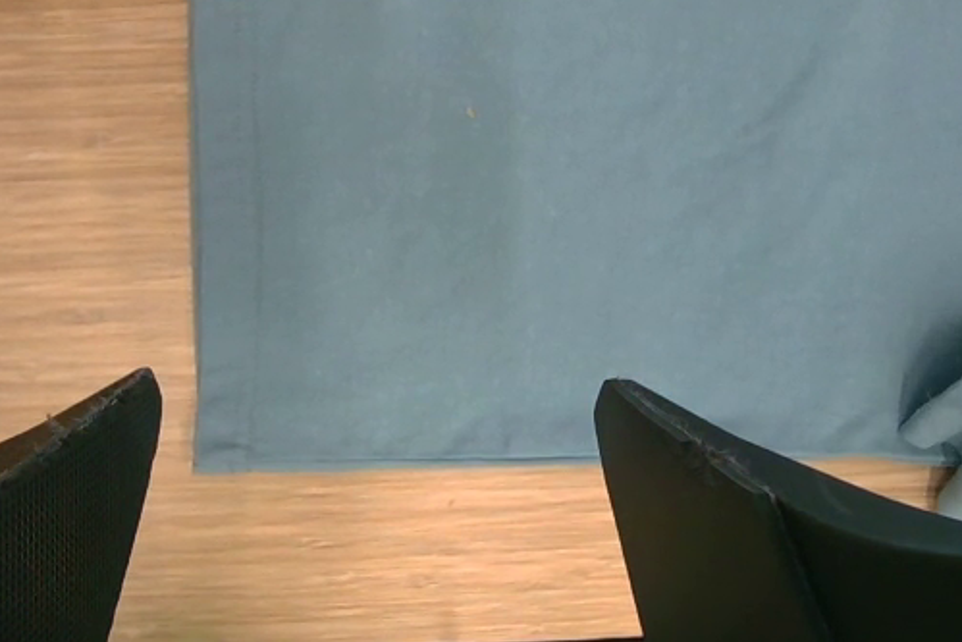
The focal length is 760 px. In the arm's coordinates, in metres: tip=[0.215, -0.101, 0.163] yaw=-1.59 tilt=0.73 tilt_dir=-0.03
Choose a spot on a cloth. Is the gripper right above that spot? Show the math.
Cloth: pixel (567, 110)
Spot straight below the gripper: (384, 289)
Offset right in the image ≈ 0.070 m
Offset up in the image ≈ 0.069 m
Image right, in the arm's axes = (cos(yaw), sin(yaw)) = (cos(-1.59), sin(-1.59)) = (-0.019, -1.000)
Image up, in the arm's axes = (-sin(yaw), cos(yaw)) = (1.000, -0.019)
Move = offset right * image right + offset up * image up = 0.070 * (-0.019, -1.000) + 0.069 * (1.000, -0.019) = (0.068, -0.071) m
New position = tip + move = (0.215, -0.101) + (0.068, -0.071) = (0.283, -0.172) m
Length of the move = sqrt(0.068^2 + (-0.071)^2) = 0.098 m
Lined up (within 0.02 m)? 0.098 >= 0.02, so no
